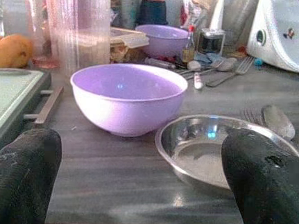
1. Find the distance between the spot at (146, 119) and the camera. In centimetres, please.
It's roughly 30.3 cm from the lens.
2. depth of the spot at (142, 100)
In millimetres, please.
It's about 283 mm away.
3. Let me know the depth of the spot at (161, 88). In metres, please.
It's 0.370 m away.
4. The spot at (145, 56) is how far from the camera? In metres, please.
0.686 m from the camera.
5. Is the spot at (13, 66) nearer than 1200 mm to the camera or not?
yes
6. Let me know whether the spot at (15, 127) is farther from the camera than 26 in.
no
